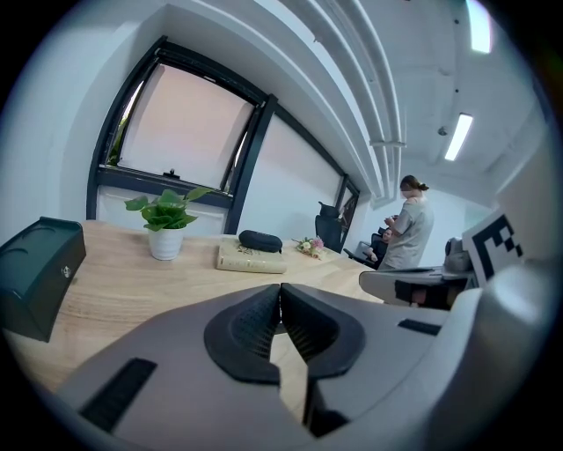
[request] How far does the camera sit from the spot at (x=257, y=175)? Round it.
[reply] It's roughly 1.04 m from the lens.
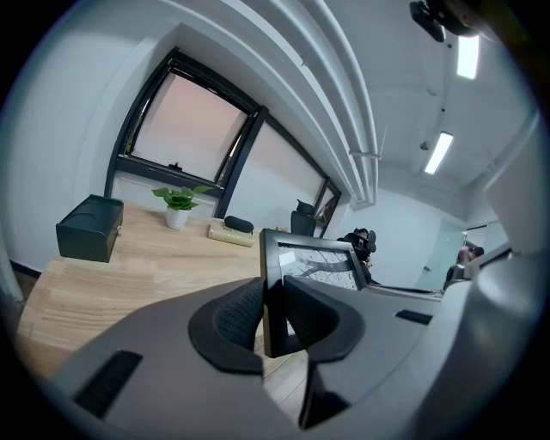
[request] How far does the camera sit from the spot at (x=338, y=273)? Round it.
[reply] It's roughly 0.14 m from the lens.
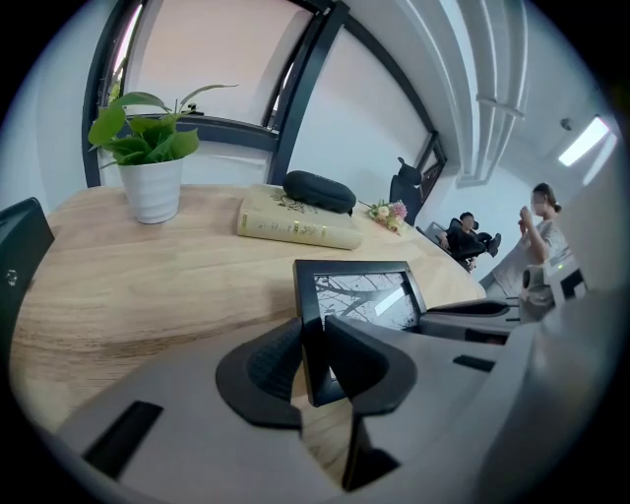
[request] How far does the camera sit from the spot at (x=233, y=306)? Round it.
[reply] It's roughly 0.13 m from the lens.
